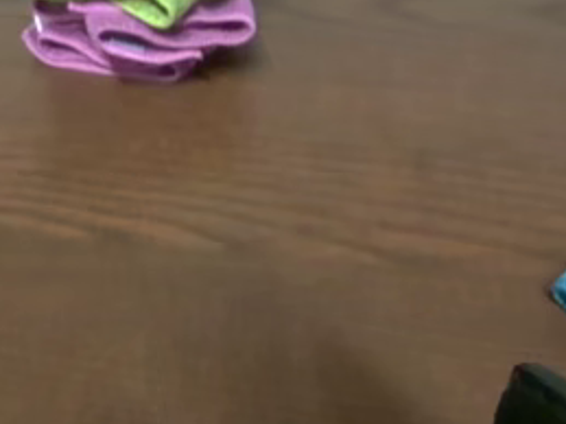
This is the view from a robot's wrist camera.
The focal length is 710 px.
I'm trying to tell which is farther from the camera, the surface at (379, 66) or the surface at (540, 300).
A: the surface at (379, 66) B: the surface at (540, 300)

A

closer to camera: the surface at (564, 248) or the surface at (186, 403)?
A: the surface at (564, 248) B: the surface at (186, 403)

B

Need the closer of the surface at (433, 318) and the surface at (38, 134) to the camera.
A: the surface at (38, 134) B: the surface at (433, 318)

B

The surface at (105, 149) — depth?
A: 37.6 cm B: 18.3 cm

A

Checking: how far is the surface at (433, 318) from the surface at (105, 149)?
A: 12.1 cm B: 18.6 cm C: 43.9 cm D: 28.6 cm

B

